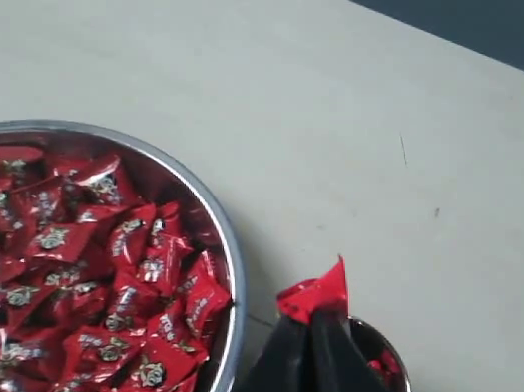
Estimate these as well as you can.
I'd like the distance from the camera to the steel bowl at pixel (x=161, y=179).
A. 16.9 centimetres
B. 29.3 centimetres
B.

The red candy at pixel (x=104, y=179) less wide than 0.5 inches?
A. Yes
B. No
B.

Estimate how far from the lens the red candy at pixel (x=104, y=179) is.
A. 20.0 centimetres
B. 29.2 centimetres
B.

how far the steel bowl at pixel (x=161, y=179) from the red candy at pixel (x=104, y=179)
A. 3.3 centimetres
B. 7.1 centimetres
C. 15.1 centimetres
A.

